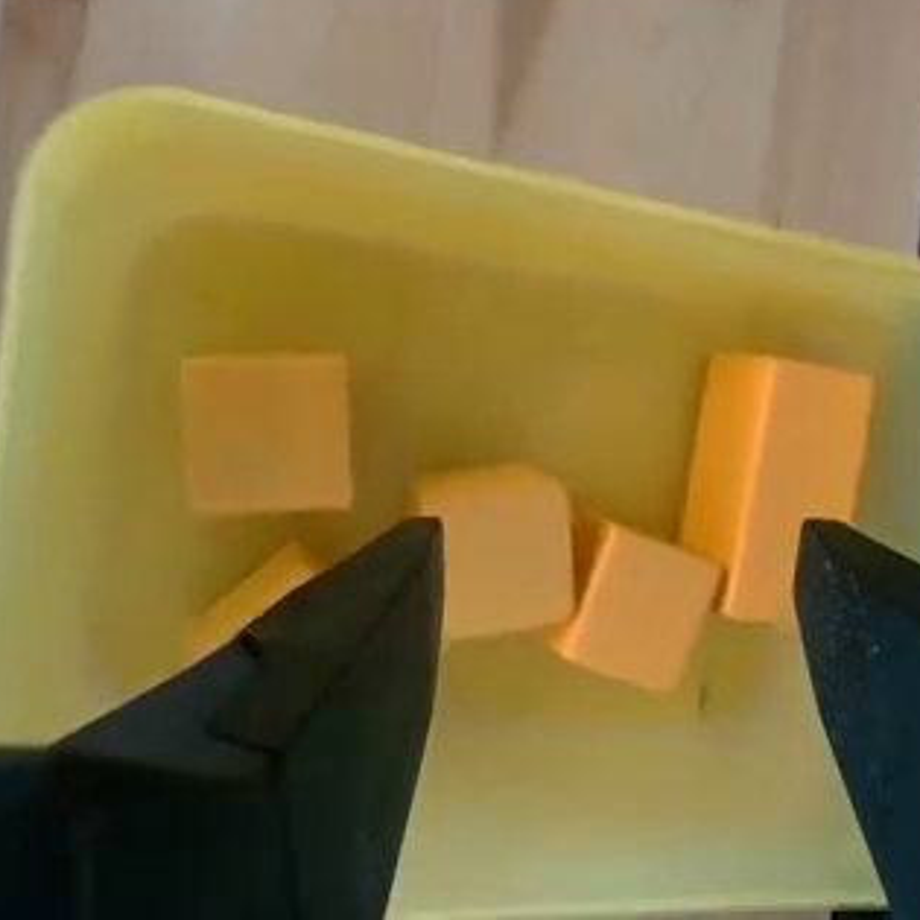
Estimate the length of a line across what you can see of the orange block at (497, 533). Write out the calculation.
Real size ≈ 3.5 cm
Edge pixels: (488, 469), (511, 631)
Size in pixels = √((511 − 488)² + (631 − 469)²) = 164 px
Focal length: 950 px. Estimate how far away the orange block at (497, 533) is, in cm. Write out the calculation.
Depth = focal length × real size ÷ size in pixels = 950 × 3.5 ÷ 164 = 20.3 cm
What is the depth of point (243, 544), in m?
0.21
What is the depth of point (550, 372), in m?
0.23
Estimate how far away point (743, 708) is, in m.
0.25
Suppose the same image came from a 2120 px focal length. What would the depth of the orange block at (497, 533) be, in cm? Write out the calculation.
Depth = focal length × real size ÷ size in pixels = 2120 × 3.5 ÷ 164 = 45.2 cm
